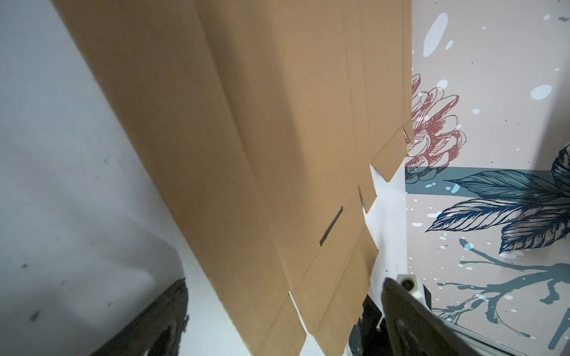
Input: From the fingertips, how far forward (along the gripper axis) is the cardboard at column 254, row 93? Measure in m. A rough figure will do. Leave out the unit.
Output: 0.07
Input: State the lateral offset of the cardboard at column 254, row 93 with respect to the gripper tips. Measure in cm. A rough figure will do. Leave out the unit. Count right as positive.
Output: -2
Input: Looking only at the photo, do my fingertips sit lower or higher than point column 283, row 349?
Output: higher
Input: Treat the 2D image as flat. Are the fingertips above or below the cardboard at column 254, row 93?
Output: below
